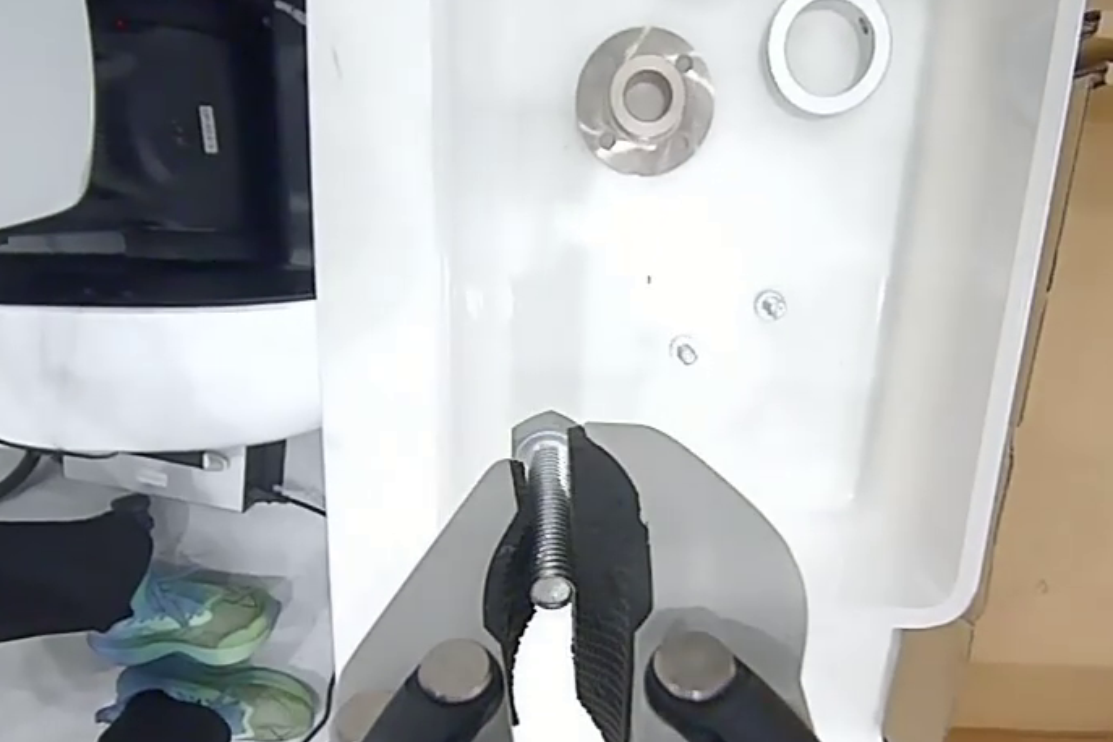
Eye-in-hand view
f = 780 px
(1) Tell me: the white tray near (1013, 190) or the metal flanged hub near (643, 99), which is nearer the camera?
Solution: white tray
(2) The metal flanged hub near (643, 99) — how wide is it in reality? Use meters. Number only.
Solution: 0.057
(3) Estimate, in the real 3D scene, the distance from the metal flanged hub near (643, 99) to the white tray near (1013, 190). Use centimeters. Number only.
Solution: 14.3
